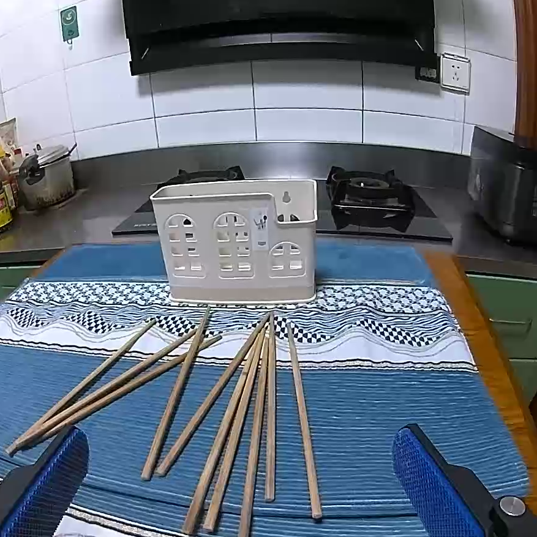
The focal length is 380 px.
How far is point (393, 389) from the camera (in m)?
0.333
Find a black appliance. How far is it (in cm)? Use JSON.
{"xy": [526, 192], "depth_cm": 57.6}
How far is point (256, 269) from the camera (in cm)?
45.3
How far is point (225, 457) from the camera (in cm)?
28.5
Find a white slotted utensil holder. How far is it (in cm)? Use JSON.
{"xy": [237, 242], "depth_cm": 43.4}
